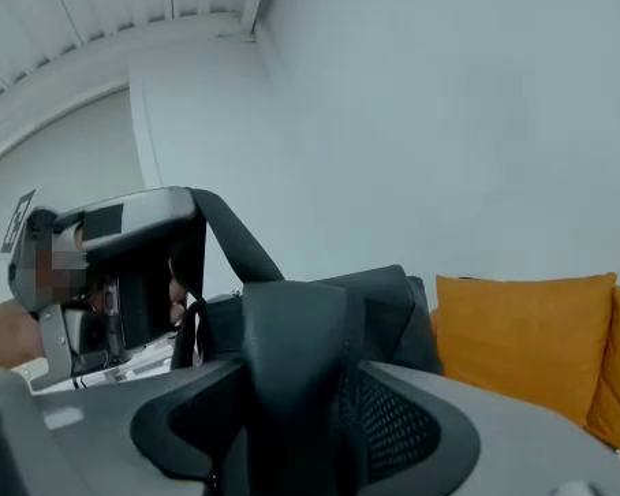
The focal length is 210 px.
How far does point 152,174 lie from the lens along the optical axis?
116.8 centimetres

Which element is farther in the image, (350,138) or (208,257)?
(208,257)

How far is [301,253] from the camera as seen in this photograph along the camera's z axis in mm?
1514

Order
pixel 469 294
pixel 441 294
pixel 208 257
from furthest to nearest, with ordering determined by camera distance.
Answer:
pixel 208 257
pixel 441 294
pixel 469 294

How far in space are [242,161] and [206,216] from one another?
1455 mm

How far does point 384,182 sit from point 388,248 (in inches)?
13.53

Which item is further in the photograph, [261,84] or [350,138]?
[261,84]

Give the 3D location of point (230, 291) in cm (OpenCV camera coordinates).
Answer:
(-55.2, 29.6, 134.4)

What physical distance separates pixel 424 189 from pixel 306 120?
3.119 feet

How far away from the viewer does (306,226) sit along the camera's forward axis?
1.529 metres

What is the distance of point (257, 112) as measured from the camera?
1.410 metres

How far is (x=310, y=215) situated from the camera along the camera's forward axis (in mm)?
1541

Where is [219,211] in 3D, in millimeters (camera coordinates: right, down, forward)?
(-55, -23, 120)

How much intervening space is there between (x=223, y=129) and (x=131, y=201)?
62.04 inches

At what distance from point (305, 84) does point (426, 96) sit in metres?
0.890

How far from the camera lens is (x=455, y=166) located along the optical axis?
65.1cm

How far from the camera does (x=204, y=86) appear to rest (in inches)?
49.99

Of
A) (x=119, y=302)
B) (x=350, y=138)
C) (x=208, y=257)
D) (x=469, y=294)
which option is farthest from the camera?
(x=208, y=257)

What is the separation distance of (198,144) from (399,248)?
1.451 metres

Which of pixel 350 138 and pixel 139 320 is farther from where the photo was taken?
pixel 350 138

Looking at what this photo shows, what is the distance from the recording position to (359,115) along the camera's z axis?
3.135 feet

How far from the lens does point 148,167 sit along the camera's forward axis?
1156 millimetres

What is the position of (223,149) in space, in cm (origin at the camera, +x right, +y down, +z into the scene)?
(-60.1, -70.0, 133.1)
